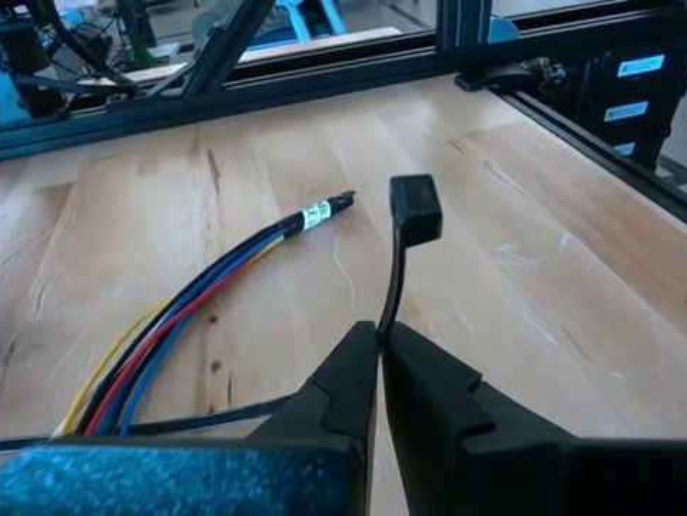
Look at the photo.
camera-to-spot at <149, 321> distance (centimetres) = 20.4
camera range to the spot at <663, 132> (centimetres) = 47.6
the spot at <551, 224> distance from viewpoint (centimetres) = 23.3
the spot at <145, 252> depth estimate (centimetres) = 24.4
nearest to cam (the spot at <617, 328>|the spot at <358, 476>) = spot at <358, 476>
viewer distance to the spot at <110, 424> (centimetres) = 16.2
